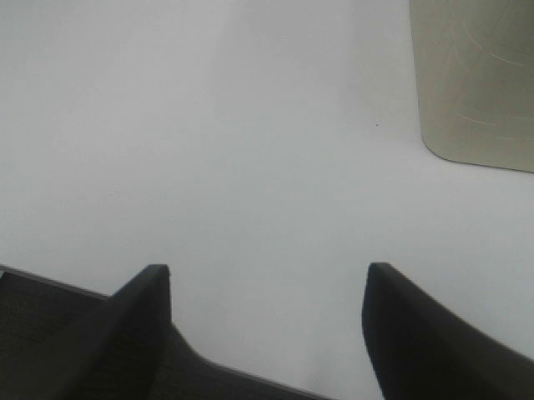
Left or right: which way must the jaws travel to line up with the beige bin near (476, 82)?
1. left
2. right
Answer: 2
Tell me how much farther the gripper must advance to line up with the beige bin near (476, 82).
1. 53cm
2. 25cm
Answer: 2
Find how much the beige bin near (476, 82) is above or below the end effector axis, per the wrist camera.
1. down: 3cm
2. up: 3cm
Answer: 2
